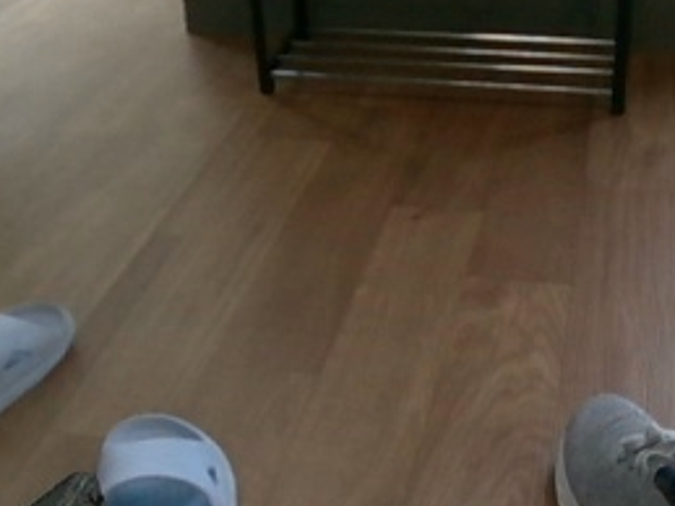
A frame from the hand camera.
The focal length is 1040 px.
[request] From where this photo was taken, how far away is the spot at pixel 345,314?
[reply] Roughly 997 mm
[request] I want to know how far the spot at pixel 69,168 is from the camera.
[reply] Roughly 1303 mm
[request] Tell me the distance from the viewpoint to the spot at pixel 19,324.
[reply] Roughly 957 mm
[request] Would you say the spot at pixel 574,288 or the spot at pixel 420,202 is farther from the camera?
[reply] The spot at pixel 420,202
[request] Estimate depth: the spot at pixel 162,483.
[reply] Roughly 754 mm
